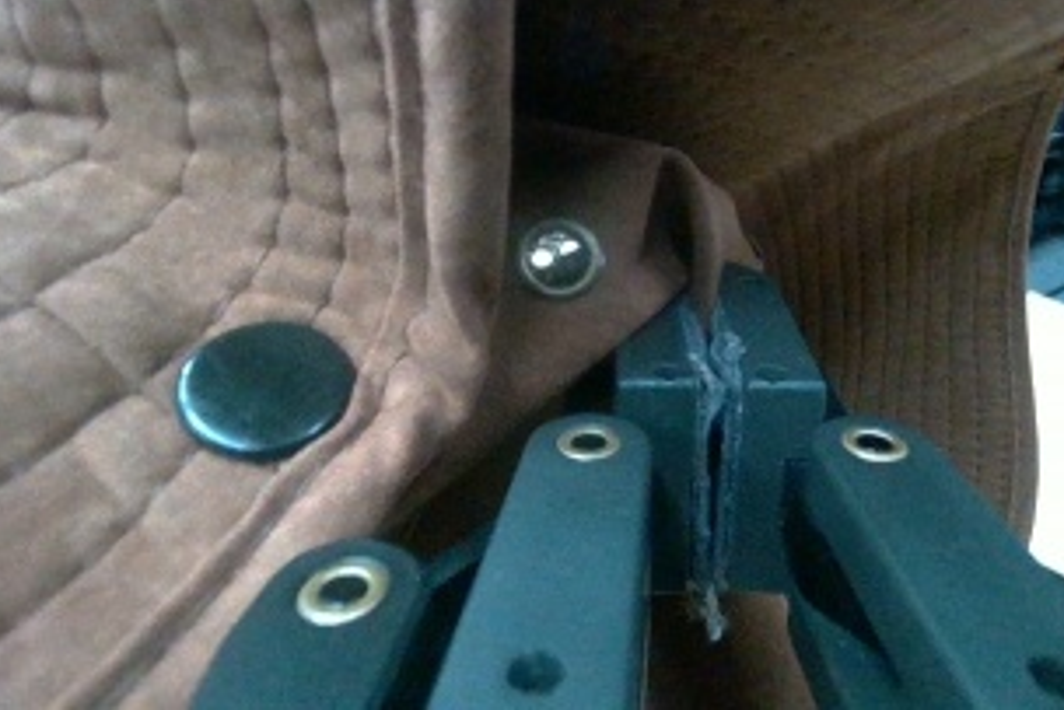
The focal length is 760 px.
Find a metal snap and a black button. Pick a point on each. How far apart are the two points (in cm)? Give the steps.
Metal snap: at (558, 257), depth ≈ 9.2 cm
Black button: at (264, 386), depth ≈ 8.7 cm
Gap across the image ≈ 3.7 cm
Depth gap = 9.2 - 8.7 = 0.5 cm
Straight-line distance = sqrt(gap across the image^2 + depth gap^2) = sqrt(3.7^2 + 0.5^2) = 3.7 cm
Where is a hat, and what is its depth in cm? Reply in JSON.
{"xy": [134, 187], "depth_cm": 10.8}
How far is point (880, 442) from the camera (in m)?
0.074
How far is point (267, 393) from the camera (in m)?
0.086
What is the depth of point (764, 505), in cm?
8.2
